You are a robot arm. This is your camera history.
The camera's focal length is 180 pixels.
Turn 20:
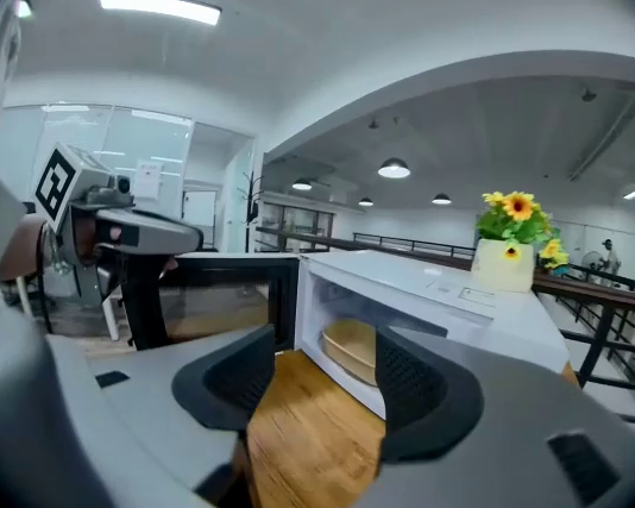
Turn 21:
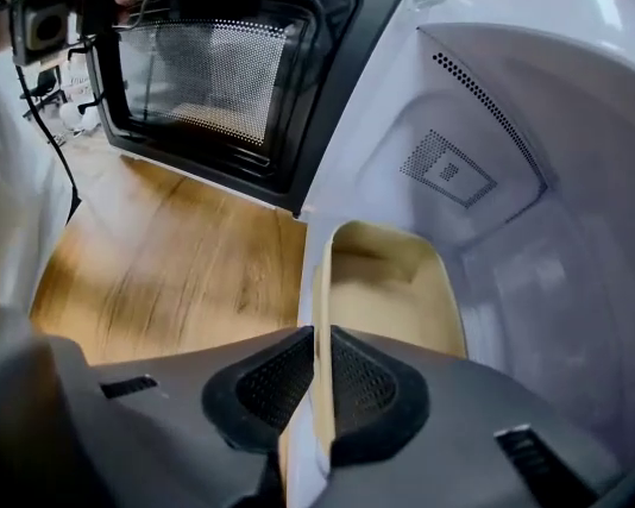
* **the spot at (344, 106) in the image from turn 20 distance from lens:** 1.21 metres.
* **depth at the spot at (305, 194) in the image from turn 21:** 0.18 metres.
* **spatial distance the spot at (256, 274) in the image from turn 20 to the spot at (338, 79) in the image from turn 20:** 1.93 metres.
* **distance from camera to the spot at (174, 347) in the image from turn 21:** 0.13 metres.
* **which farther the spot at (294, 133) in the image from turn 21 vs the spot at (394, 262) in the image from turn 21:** The spot at (394, 262) in the image from turn 21.
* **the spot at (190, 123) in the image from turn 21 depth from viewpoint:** 0.14 metres.
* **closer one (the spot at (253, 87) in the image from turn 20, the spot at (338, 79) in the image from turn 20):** The spot at (338, 79) in the image from turn 20.
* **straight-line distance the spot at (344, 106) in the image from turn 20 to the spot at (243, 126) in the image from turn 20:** 1.63 metres.
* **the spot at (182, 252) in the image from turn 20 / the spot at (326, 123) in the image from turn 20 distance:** 1.85 metres.
